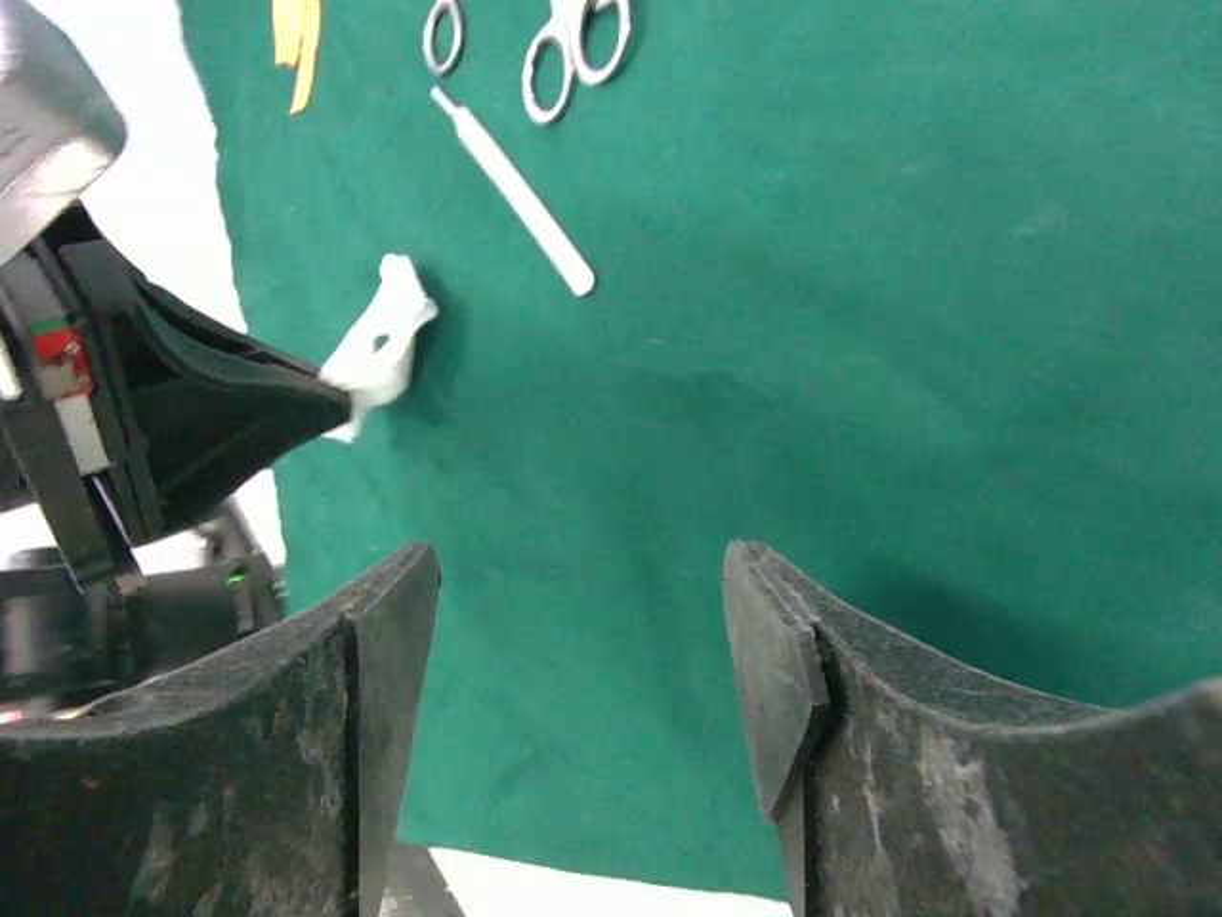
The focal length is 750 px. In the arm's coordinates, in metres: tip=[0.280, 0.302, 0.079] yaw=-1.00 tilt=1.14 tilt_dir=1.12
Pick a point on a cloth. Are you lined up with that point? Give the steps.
Cloth: at (898, 333)
Where the gripper would land, going straight down: (758, 535)
Gap right in the picture ≈ 0.038 m
Gap up in the picture ≈ 0.044 m
Picture right, in the arm's axes = (cos(yaw), sin(yaw)) = (cos(-1.00), sin(-1.00)) = (0.540, -0.841)
Picture up, in the arm's axes = (-sin(yaw), cos(yaw)) = (0.841, 0.540)
Move = gap right * picture right + gap up * picture up = 0.038 * (0.540, -0.841) + 0.044 * (0.841, 0.540) = (0.058, -0.008) m
New position = tip + move = (0.280, 0.302) + (0.058, -0.008) = (0.338, 0.294) m
Length of the move = sqrt(0.058^2 + (-0.008)^2) = 0.059 m
Lined up (within 0.02 m)? 0.059 >= 0.02, so no
